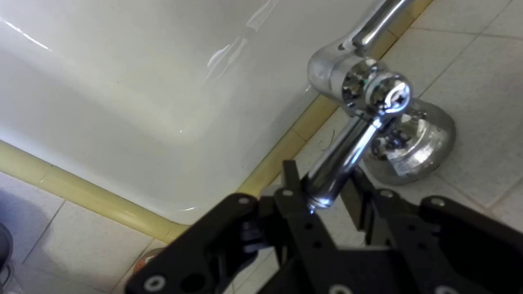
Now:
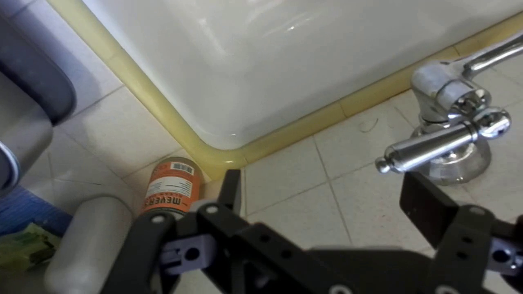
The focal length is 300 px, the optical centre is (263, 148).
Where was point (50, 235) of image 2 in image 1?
out of view
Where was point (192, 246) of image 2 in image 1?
on the gripper
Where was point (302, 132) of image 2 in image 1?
[269, 173]
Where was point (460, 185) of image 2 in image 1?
[432, 173]
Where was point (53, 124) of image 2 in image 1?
[1, 267]
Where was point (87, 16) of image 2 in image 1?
[4, 151]
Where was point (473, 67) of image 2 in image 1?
[363, 42]
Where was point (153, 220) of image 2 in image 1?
on the gripper
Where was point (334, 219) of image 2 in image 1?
hidden
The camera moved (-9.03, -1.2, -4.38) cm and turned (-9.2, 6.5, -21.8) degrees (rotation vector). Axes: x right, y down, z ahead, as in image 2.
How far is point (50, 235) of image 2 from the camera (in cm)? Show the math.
Match in image 1: out of view, so can't triangulate
Depth ≈ 46.3 cm
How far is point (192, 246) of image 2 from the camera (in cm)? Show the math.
Match in image 1: it moves with the camera, so can't triangulate
Depth ≈ 11.3 cm
